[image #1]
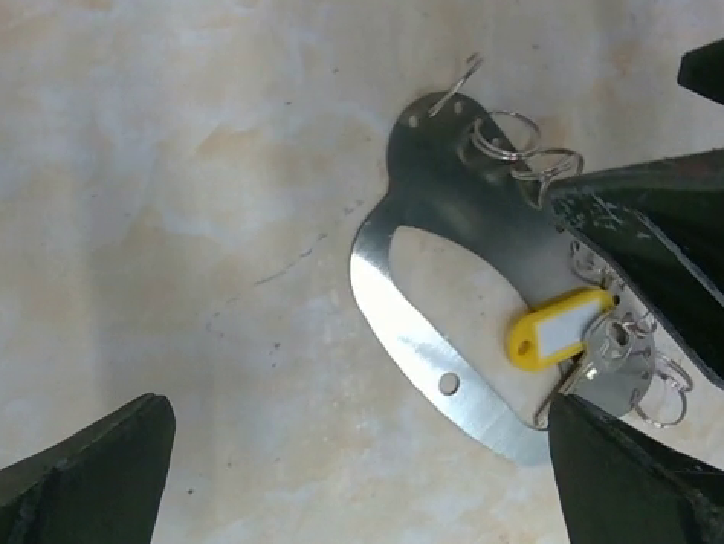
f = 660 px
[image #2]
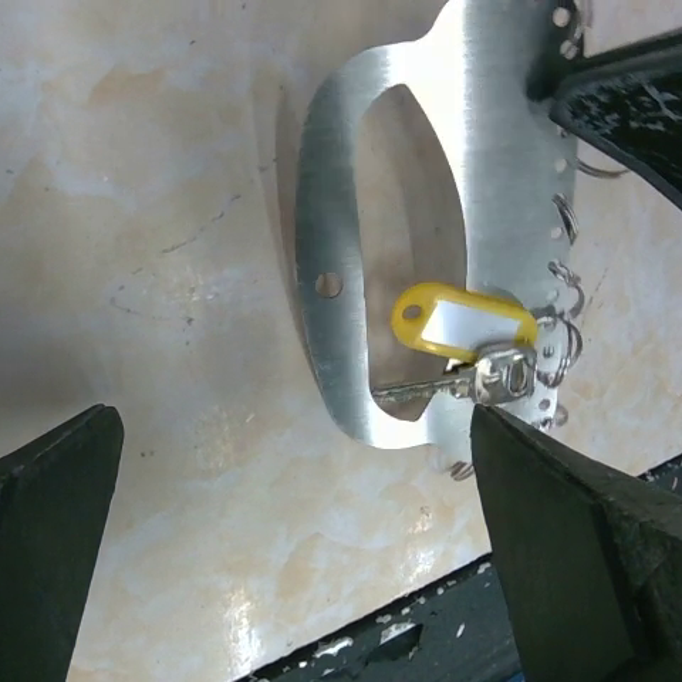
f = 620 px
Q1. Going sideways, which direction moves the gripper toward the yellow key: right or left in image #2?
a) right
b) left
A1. a

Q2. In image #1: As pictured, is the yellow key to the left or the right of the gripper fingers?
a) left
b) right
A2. b

